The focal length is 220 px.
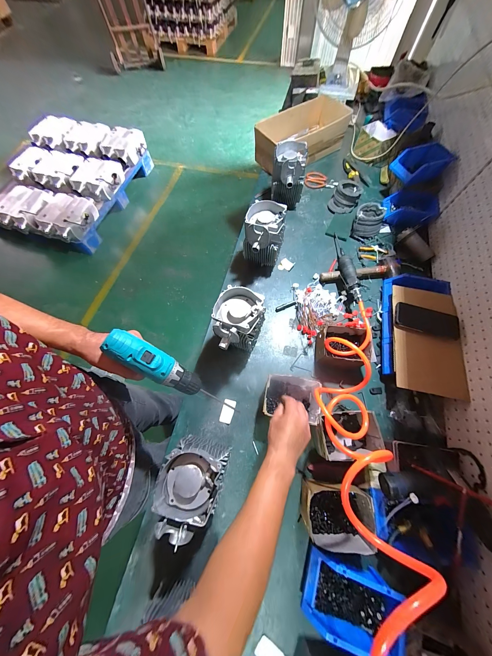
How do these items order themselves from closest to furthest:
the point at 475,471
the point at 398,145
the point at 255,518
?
1. the point at 255,518
2. the point at 475,471
3. the point at 398,145

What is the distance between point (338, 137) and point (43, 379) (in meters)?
1.45

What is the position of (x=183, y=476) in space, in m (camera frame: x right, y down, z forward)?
(-0.124, 0.293, 0.428)

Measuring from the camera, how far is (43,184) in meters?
1.64

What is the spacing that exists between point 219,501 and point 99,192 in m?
2.12

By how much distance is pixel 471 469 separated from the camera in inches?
20.12

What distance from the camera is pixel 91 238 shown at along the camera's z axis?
1.72m

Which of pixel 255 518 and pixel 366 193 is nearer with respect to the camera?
pixel 255 518

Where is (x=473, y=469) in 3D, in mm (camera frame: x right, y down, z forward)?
(533, 330, 507)

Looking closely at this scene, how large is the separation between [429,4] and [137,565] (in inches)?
131.54

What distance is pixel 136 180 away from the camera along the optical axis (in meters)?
2.15

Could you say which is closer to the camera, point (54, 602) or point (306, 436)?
point (54, 602)

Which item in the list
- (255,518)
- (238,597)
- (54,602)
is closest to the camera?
(54,602)

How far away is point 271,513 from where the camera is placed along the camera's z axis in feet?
1.11

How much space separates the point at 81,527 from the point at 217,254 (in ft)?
5.81

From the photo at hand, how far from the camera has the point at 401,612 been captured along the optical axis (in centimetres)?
21.3

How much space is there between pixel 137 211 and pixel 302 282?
193.6 cm

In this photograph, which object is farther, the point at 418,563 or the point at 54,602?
the point at 418,563

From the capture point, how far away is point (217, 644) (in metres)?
0.22

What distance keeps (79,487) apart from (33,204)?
88.48 inches

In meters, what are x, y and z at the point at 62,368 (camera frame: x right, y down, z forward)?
(-0.245, 0.054, 0.290)

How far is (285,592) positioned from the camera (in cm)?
50.2

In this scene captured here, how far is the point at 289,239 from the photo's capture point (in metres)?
0.89
